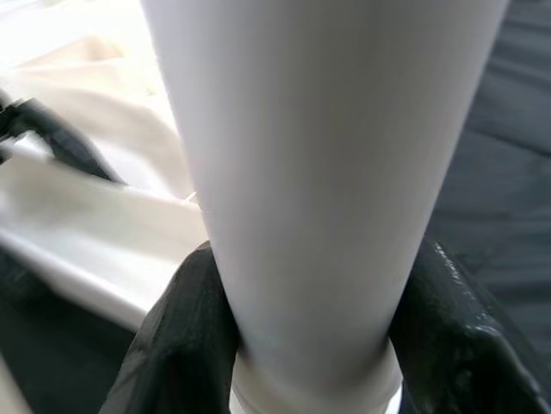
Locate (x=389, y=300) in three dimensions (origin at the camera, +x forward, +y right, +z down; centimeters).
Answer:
(6.1, 2.0, 1.7)

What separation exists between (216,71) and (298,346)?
1.93 inches

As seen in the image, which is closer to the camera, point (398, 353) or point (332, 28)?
point (332, 28)

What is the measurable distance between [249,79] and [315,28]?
1.2 centimetres

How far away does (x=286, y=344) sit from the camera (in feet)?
0.209

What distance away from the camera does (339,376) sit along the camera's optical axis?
69 millimetres

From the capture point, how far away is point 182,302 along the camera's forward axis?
2.39 inches

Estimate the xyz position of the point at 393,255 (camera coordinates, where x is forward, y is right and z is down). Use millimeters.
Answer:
(55, 19, 8)

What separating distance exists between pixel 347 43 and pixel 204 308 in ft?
0.156

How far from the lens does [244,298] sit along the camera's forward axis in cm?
6.1

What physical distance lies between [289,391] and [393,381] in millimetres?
25

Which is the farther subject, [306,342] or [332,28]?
[306,342]

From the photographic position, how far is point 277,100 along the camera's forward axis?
0.169ft

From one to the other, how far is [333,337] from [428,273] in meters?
0.020

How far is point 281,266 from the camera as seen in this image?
5.4 centimetres

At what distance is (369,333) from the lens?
6.4 cm

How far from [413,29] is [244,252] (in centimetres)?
3.9

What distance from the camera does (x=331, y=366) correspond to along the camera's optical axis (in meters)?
0.067

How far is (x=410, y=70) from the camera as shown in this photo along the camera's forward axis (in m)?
0.049

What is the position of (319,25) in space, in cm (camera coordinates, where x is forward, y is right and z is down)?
(4.1, 0.5, -2.2)
